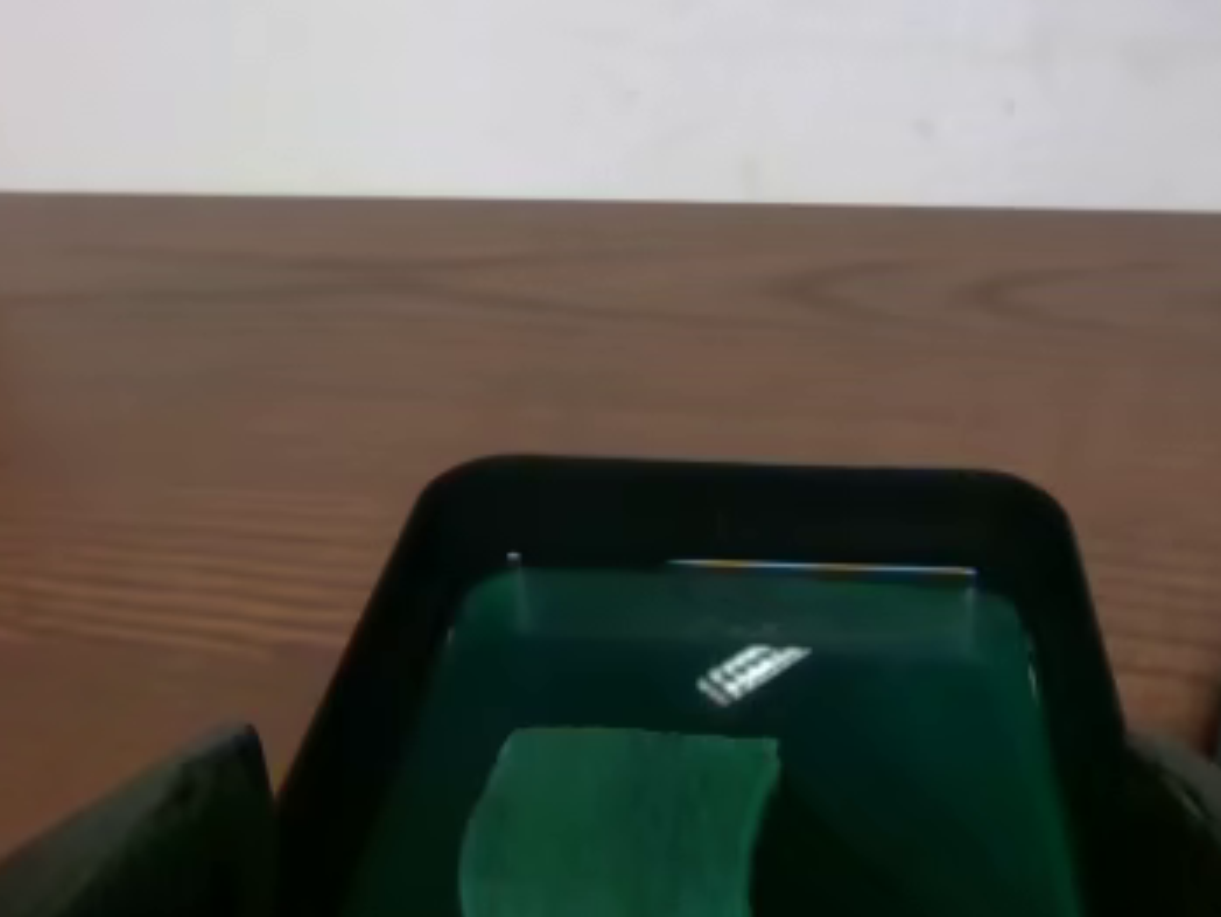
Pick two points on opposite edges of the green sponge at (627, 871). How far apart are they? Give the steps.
Real size: about 6.9 cm
Opposite edges: (463, 871), (750, 871)
Size in the image = 750 - 463 = 287 px
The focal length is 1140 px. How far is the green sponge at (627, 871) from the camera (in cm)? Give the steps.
Distance from the camera = focal length * real size / size in the image = 1140 * 6.9 / 287 = 27.4 cm
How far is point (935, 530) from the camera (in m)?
0.345
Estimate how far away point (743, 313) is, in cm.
50.9
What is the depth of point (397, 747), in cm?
30.3
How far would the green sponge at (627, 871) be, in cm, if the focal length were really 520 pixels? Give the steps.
Distance from the camera = focal length * real size / size in the image = 520 * 6.9 / 287 = 12.5 cm
